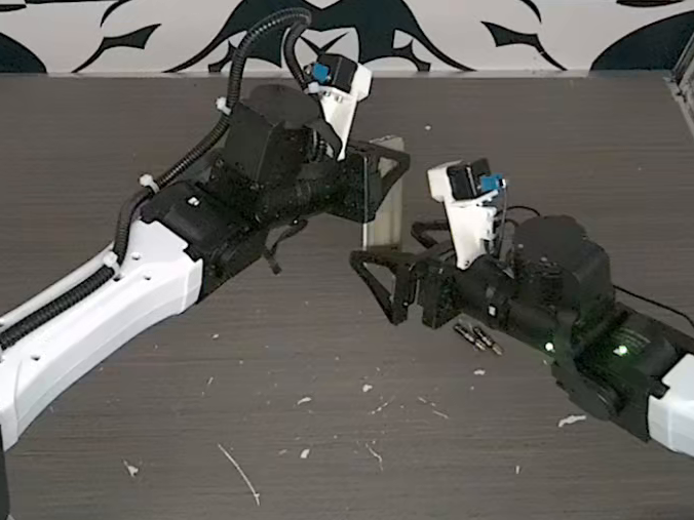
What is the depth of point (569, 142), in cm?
122.8
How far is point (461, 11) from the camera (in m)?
1.176
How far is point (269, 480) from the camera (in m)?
0.849
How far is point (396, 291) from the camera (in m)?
0.678
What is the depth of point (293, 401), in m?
0.901
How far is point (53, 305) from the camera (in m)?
0.491
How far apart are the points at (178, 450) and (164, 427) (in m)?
0.032
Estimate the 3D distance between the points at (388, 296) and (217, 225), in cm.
20.9
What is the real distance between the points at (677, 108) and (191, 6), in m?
0.777
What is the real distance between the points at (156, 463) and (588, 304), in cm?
51.3
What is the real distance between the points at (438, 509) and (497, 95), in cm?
64.0
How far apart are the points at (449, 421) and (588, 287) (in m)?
0.376
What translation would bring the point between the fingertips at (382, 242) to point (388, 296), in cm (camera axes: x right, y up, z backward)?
-0.2, -4.3, 6.2
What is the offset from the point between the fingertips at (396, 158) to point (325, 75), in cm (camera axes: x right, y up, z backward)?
-7.5, 7.3, 9.2
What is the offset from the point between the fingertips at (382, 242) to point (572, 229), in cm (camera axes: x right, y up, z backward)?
12.6, 2.9, 17.1
